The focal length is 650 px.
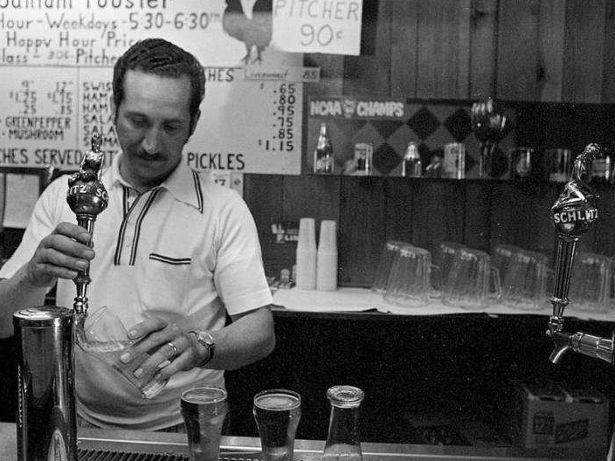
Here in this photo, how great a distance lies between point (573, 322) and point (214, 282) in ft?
5.13

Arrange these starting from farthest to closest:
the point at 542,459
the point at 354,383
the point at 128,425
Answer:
the point at 354,383, the point at 128,425, the point at 542,459

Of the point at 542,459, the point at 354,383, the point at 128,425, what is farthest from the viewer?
the point at 354,383

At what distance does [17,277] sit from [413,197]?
2.09 meters

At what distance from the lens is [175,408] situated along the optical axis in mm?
1622

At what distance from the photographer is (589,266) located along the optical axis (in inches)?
113

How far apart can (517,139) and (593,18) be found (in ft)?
2.22

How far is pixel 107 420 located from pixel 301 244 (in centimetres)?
158

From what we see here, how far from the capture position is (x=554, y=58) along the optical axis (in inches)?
122

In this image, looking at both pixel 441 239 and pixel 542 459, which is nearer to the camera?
pixel 542 459

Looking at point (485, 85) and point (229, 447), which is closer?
point (229, 447)

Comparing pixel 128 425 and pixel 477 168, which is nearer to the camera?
pixel 128 425

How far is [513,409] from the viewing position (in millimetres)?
2734

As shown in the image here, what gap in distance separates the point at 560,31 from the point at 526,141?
1.81ft

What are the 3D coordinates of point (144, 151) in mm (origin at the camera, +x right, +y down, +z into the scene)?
(-412, -200, 1642)

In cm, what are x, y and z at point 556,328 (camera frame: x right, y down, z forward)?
(32, 13, 83)

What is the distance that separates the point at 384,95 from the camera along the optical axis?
3.10 m

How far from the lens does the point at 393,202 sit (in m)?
3.17

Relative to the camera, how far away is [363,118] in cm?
309

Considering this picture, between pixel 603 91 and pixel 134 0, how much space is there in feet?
7.49

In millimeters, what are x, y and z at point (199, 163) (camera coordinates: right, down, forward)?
(-524, -325, 3155)

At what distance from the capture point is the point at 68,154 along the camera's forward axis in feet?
10.5

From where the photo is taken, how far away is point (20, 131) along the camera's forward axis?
3197 millimetres
